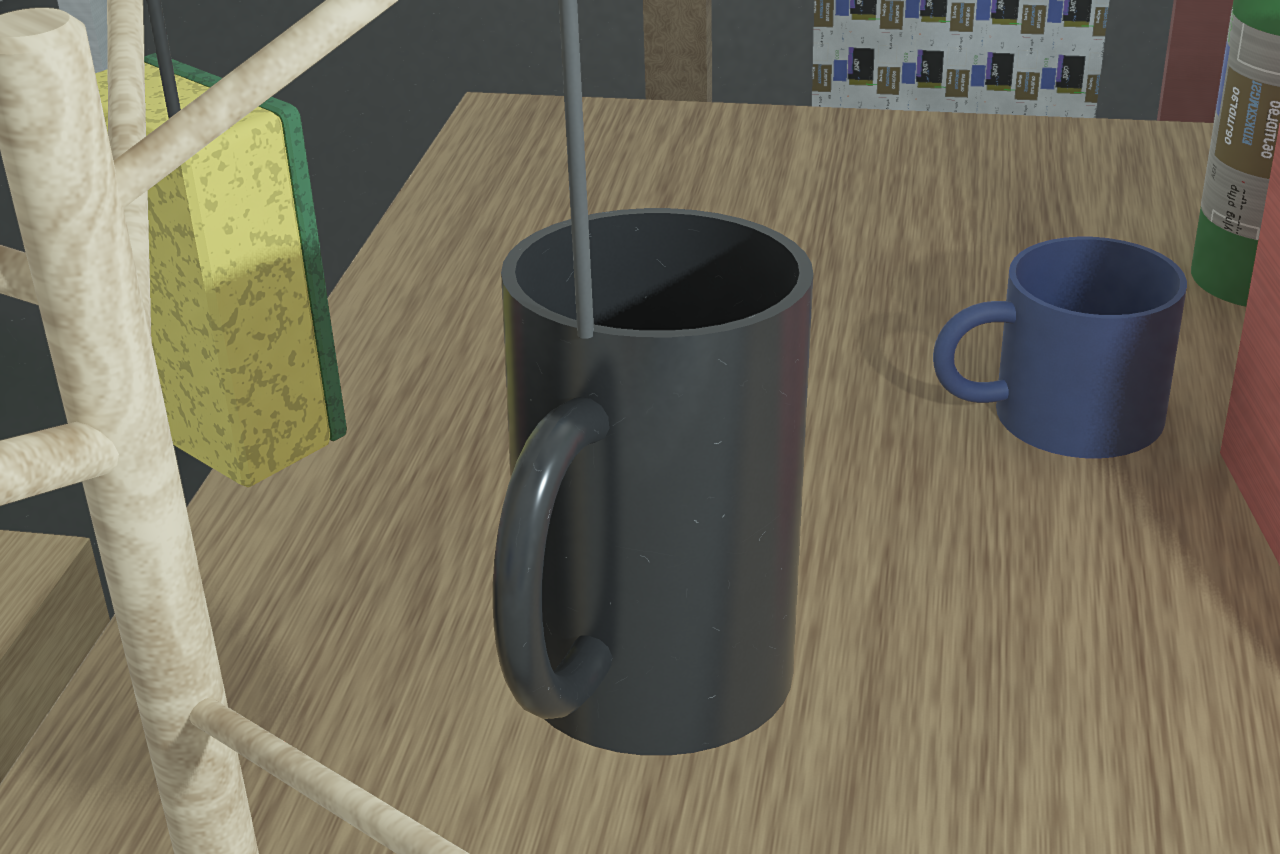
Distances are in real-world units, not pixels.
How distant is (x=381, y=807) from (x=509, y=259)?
0.431ft

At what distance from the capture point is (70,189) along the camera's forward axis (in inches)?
11.04

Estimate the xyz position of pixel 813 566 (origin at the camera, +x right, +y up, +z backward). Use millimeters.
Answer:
(75, -61, -761)

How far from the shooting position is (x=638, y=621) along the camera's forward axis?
386 mm

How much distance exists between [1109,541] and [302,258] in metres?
0.408

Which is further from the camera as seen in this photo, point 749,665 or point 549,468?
point 749,665

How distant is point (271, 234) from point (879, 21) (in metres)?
1.985

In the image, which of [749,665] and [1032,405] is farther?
[1032,405]

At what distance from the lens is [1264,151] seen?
89.3cm

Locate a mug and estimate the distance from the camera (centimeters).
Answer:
[653, 479], 36.8 centimeters

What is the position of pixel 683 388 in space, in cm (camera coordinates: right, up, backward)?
(0.9, 0.8, -35.7)

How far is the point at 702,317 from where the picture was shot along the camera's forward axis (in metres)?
0.418

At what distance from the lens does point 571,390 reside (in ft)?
1.191

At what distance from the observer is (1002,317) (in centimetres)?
81.4

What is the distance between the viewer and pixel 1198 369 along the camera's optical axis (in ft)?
2.913

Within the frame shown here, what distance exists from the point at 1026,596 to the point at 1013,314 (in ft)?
0.476

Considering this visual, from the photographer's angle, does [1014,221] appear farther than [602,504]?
Yes

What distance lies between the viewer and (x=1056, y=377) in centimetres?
80.7
